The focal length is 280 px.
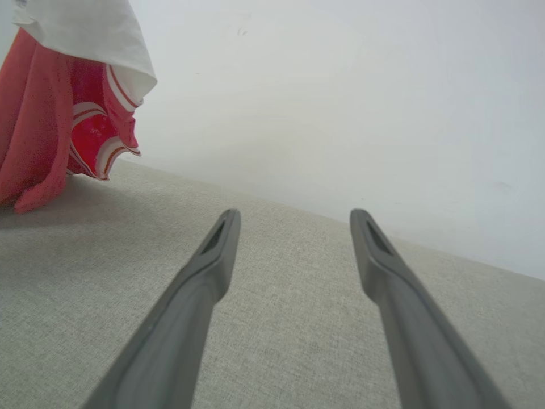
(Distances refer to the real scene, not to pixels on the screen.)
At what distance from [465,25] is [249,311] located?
52.1 centimetres

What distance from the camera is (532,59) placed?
38.3cm

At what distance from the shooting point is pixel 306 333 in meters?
0.228

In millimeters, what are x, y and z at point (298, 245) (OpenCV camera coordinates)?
(33, 50, 339)

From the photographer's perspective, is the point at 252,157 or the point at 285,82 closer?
the point at 285,82

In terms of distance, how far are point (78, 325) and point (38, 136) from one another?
20.6 cm

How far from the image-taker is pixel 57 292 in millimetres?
244

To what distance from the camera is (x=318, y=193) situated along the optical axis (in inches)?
24.08

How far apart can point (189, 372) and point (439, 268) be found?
0.356 m

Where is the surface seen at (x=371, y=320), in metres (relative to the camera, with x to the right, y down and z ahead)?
(0.090, 0.105, 0.245)

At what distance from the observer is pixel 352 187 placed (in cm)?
57.6

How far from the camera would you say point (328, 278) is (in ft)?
0.949

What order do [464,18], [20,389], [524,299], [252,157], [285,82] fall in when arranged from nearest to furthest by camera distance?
[20,389], [524,299], [464,18], [285,82], [252,157]

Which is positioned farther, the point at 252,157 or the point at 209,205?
the point at 252,157

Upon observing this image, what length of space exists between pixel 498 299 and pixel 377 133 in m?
0.336

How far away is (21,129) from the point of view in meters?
0.279

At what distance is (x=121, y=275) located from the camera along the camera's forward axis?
0.267 meters
